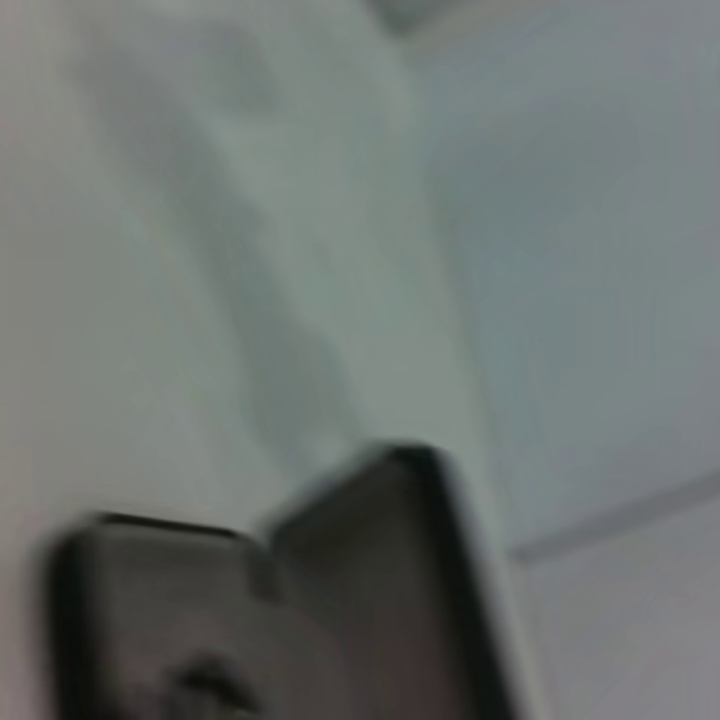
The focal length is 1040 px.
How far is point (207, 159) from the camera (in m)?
0.336
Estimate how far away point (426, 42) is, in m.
0.672
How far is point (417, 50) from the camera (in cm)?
67.1
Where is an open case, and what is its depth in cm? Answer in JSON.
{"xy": [305, 617], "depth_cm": 24.8}
